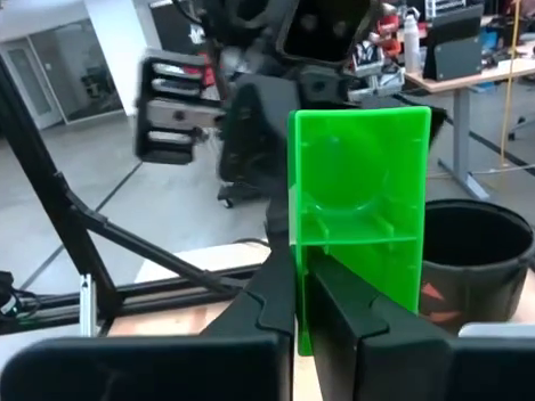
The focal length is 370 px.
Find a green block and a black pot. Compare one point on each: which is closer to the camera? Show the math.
Green block: at (358, 149), depth ≈ 8.8 cm
Black pot: at (480, 239), depth ≈ 53.2 cm
Depths: 8.8 < 53.2
Answer: green block
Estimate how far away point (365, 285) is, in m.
0.077
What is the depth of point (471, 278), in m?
0.424
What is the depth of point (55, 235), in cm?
302.3
